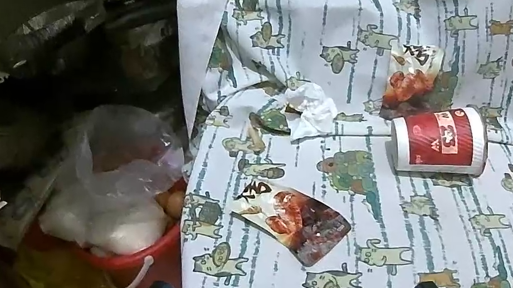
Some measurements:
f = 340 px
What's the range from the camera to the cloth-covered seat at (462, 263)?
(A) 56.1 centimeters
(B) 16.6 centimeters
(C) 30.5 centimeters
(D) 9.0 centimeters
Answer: C
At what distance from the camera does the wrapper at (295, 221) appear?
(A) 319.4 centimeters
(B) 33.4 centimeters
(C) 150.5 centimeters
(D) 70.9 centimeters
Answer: B
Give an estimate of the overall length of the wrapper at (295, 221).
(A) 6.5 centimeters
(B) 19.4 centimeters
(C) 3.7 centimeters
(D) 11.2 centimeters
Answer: D
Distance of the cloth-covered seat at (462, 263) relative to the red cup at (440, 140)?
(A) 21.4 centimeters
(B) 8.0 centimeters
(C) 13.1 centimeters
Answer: C
